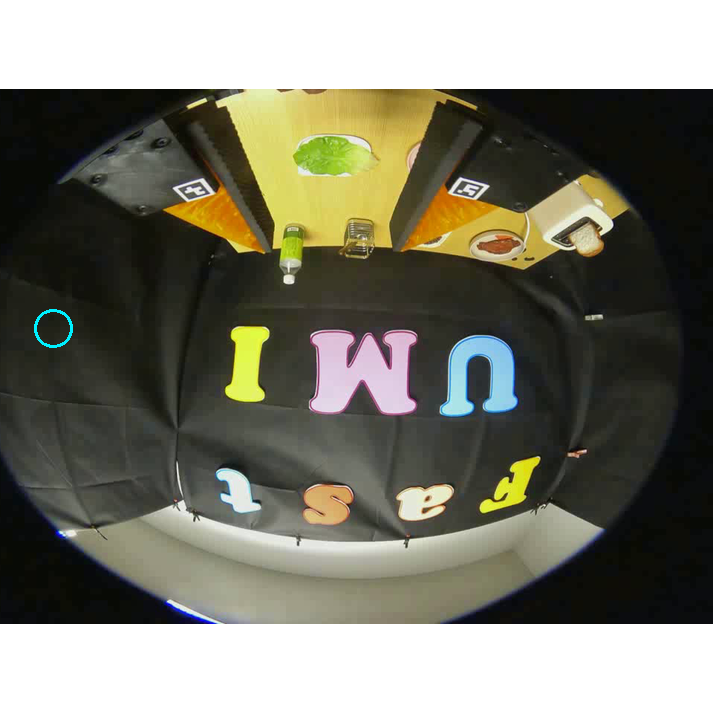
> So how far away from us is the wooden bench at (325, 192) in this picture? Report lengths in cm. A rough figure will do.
Approximately 47 cm
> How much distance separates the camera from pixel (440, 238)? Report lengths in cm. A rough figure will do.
Approximately 68 cm
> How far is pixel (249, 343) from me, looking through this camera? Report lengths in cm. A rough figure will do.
Approximately 82 cm
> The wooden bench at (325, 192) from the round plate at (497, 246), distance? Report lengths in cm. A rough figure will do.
Approximately 60 cm
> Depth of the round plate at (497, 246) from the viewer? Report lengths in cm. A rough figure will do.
Approximately 66 cm
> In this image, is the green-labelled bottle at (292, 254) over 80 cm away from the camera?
No
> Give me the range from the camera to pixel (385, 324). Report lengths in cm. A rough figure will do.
Approximately 84 cm
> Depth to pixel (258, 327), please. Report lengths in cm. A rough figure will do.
Approximately 83 cm
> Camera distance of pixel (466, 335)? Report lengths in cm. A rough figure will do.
Approximately 84 cm
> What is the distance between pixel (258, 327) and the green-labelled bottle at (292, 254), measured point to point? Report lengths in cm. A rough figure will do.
Approximately 36 cm
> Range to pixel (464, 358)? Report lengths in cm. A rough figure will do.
Approximately 84 cm
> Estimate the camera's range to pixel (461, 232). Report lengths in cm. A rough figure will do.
Approximately 65 cm
